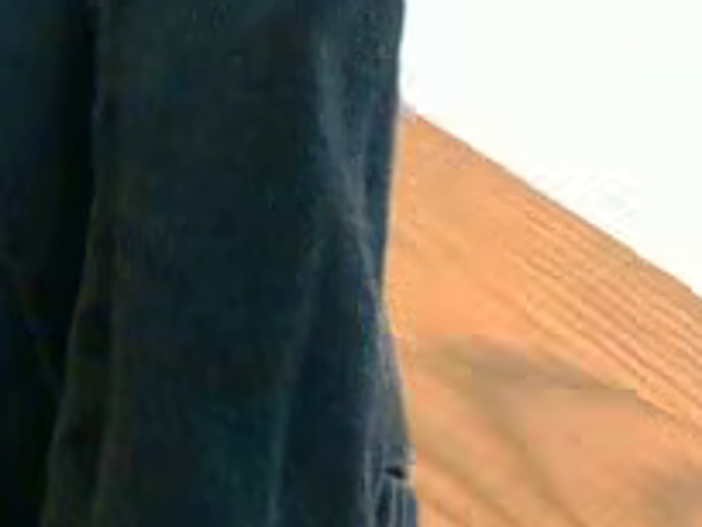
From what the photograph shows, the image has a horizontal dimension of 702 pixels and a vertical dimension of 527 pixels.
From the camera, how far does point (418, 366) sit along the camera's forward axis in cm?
41.3

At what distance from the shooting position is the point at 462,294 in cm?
44.0

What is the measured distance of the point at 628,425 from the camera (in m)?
0.447

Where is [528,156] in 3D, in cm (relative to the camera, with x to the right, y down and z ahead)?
(6.8, -4.1, 46.3)

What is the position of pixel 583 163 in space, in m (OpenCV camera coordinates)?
(0.089, -0.038, 0.457)

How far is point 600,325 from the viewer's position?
46.5 centimetres

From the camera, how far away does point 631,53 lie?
16.32 inches

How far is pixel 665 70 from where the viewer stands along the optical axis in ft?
1.363

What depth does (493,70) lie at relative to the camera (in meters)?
0.437

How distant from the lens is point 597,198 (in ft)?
1.535

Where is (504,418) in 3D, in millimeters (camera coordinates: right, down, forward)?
(55, 58, 421)

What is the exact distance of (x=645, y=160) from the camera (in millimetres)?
447
